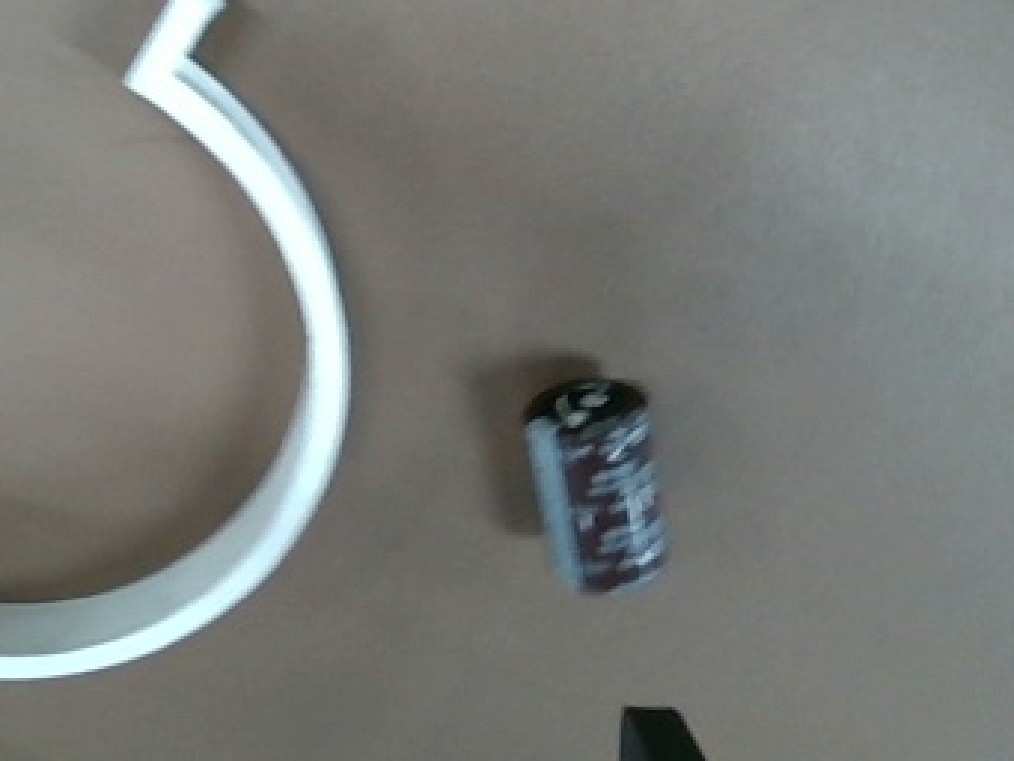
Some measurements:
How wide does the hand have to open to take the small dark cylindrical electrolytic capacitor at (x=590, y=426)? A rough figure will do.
1 inch.
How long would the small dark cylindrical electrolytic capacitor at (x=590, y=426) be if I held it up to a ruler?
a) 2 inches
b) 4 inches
a)
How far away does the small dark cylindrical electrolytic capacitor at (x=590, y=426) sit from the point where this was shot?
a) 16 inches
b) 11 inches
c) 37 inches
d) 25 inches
b)
